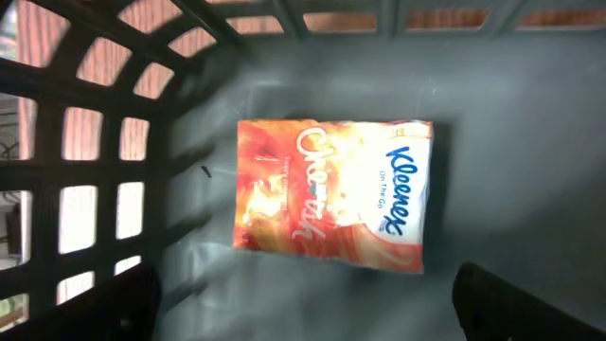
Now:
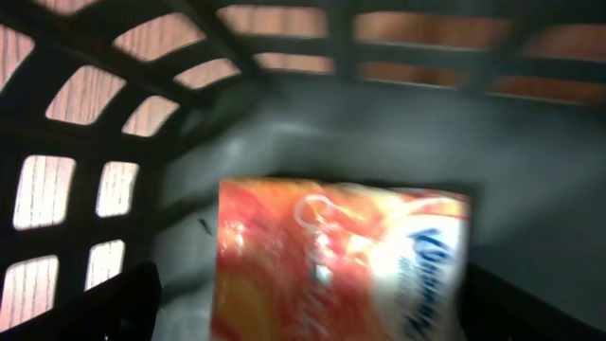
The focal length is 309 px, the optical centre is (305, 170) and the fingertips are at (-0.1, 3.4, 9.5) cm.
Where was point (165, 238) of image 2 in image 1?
[175, 183]
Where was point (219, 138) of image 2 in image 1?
[210, 98]
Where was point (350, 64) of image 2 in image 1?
[295, 20]
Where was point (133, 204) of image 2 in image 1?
[148, 154]
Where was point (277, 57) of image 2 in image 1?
[242, 22]
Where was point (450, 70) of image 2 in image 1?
[371, 13]
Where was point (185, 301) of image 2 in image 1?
[195, 235]
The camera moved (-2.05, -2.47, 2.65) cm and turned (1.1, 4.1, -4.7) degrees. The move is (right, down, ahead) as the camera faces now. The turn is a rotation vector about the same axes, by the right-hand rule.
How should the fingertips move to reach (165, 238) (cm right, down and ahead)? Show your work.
In image 1: (175, 183)
Lens distortion: small
Corrected for the turn = (175, 183) rotated by (-1.1, -4.1, 4.7) degrees = (147, 177)
Parallax in y = 177 − 238 = -61 px
Pixels from centre = 177 − 170 = 7 px
Depth = (focal length × move down − pixels from centre × move ahead) ÷ parallax = (309 × (-2.47) − 7 × 2.65) ÷ (-61) = (-763.23 − 18.55) ÷ (-61) = -781.78 ÷ (-61) = 12.8 cm
Right of the camera = (x − centre x) × depth ÷ focal length = (165 − 305) × 12.8 ÷ 309 = -5.8 cm
Down from the camera = (y − centre y) × depth ÷ focal length = (238 − 170) × 12.8 ÷ 309 = 2.8 cm
From the fingertips = (right, down, depth) − fingertips = (-5.8, 2.8, 12.8) − (-0.1, 3.4, 9.5) = (-5.7, -0.6, 3.3) cm
Would closing now pinch that exact spot? no
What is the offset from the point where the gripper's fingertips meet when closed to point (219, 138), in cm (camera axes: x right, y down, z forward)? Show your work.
In image 1: (210, 98)
Lens distortion: small
Corrected for the turn = (210, 98) rotated by (-1.1, -4.1, 4.7) degrees = (192, 94)
Parallax in y = 94 − 138 = -44 px
Pixels from centre = 94 − 170 = -76 px
Depth = (focal length × move down − pixels from centre × move ahead) ÷ parallax = (309 × (-2.47) − (-76) × 2.65) ÷ (-44) = (-763.23 − (-201.4)) ÷ (-44) = -561.83 ÷ (-44) = 12.8 cm
Right of the camera = (x − centre x) × depth ÷ focal length = (219 − 305) × 12.8 ÷ 309 = -3.6 cm
Down from the camera = (y − centre y) × depth ÷ focal length = (138 − 170) × 12.8 ÷ 309 = -1.3 cm
From the fingertips = (right, down, depth) − fingertips = (-3.6, -1.3, 12.8) − (-0.1, 3.4, 9.5) = (-3.5, -4.7, 3.3) cm
Would closing now pinch that exact spot? no
